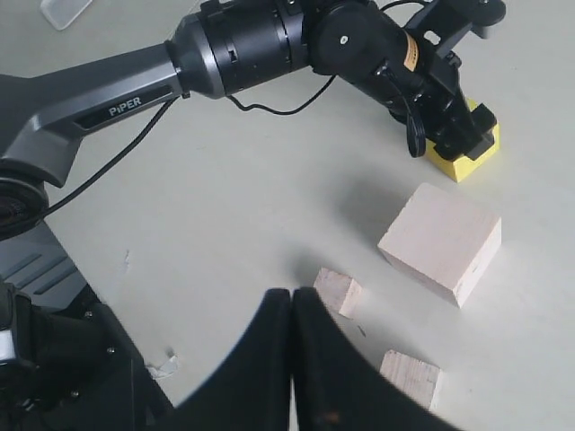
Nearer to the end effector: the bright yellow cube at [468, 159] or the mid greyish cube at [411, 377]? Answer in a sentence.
Go with the mid greyish cube.
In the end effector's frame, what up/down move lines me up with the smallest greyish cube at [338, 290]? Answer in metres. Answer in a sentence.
In the tool frame, the vertical correction needed to align with the smallest greyish cube at [338, 290] is 0.185 m down.
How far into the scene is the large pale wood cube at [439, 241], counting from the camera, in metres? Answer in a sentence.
That's 0.410 m.
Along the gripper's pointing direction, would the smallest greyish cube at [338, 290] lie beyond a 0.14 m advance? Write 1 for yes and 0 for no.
1
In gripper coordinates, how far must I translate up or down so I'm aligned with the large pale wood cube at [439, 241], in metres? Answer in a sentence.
The up/down offset of the large pale wood cube at [439, 241] from the tool axis, in the tool frame, is 0.107 m down.
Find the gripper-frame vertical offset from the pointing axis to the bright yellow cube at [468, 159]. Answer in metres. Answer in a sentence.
The gripper's vertical error to the bright yellow cube at [468, 159], expressed in its own frame, is 0.054 m down.
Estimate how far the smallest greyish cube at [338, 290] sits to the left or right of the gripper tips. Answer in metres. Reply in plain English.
0.058 m right to line up with the smallest greyish cube at [338, 290].
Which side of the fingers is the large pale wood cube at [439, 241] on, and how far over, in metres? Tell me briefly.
0.144 m right.
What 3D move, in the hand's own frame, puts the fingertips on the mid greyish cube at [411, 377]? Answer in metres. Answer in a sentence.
Using the gripper's own axes, the move from the fingertips to the mid greyish cube at [411, 377] is 0.115 m right, 0.220 m down and 0.220 m forward.
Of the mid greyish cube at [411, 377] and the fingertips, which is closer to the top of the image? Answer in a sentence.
The fingertips are closer to the top edge than the mid greyish cube at [411, 377].
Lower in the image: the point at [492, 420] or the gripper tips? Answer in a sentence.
In the image, the point at [492, 420] appears lower than the gripper tips.
